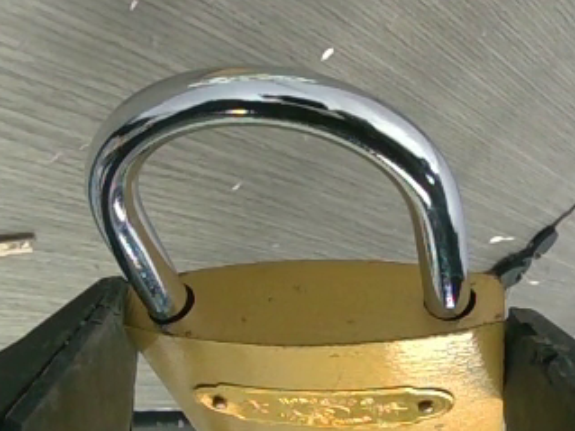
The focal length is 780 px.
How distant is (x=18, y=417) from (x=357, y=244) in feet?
0.992

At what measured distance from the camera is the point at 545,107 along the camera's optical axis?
39.4 centimetres

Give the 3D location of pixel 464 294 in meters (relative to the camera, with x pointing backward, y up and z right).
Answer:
(-0.132, -0.014, 0.031)

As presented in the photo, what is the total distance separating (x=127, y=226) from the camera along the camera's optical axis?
0.413 ft

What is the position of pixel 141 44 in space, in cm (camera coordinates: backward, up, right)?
(-23.7, 5.1, -4.3)

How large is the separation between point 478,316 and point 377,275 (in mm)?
20

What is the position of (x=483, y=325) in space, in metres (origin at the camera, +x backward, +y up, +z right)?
(-0.131, -0.019, 0.034)

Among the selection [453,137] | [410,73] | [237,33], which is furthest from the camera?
[453,137]

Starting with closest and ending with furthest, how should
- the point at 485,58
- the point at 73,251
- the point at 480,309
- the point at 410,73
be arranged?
1. the point at 480,309
2. the point at 73,251
3. the point at 410,73
4. the point at 485,58

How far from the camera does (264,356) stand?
0.135 m

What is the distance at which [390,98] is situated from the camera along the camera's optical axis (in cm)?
32.0

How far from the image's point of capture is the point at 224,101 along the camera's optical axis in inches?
4.13

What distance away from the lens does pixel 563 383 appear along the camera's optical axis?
0.330 ft

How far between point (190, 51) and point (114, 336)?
14.1cm

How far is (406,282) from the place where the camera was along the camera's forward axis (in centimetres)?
13.9

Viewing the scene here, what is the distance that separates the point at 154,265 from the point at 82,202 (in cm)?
14.3

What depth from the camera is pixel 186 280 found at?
0.146m

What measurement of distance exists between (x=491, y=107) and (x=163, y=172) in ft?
0.556

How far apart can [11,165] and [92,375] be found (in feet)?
0.480

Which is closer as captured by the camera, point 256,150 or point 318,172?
point 256,150

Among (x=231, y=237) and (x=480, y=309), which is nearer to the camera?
(x=480, y=309)

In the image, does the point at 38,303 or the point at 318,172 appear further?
the point at 318,172

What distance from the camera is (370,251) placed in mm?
397
